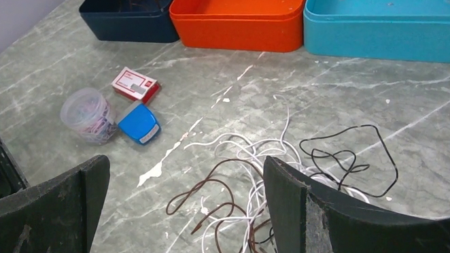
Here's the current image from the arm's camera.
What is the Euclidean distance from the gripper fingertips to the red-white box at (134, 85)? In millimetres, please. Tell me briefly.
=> The gap between the jaw tips and the red-white box at (134, 85) is about 293 millimetres.
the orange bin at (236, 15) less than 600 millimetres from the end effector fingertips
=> Yes
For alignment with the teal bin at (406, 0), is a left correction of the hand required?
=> No
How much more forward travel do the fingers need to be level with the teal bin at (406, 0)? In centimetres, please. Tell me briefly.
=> The axial distance from the jaws to the teal bin at (406, 0) is 28.2 centimetres.
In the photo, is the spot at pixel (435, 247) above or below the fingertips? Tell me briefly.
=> In the photo, the spot at pixel (435, 247) is below the fingertips.
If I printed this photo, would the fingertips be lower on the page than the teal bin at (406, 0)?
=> Yes.
